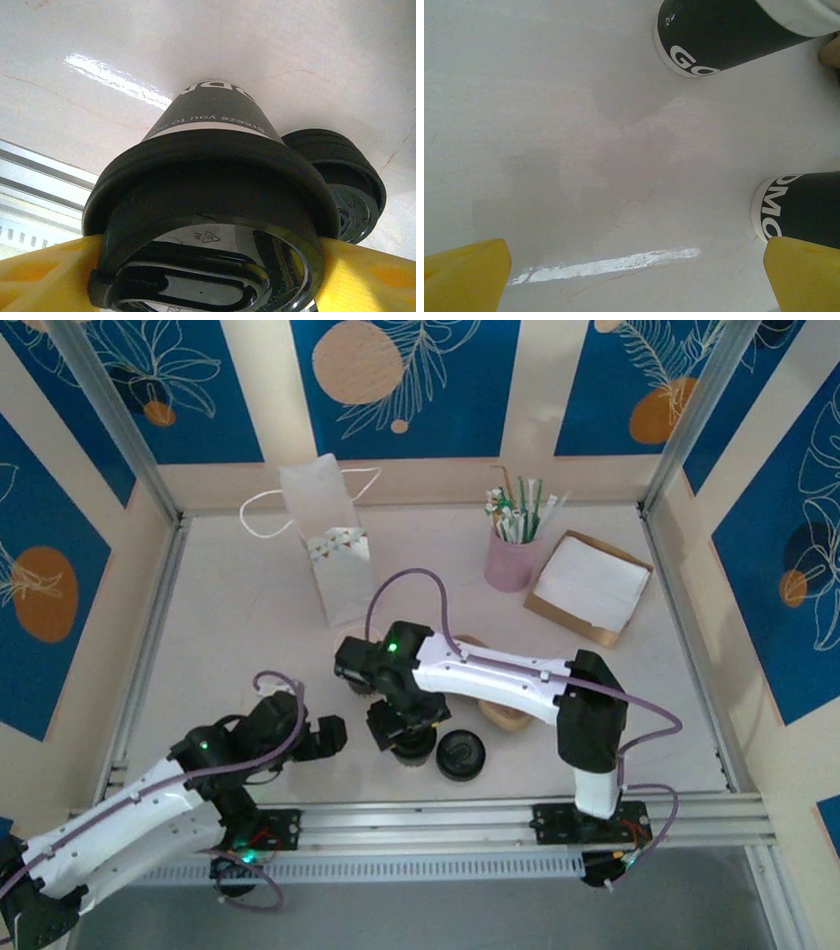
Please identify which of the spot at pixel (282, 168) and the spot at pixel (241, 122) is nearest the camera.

The spot at pixel (282, 168).

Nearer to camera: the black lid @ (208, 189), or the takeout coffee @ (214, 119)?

The black lid.

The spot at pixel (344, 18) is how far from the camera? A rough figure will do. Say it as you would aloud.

One hundred forty-eight millimetres.

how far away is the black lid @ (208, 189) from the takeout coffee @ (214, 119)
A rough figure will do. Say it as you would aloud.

Thirty-four millimetres.

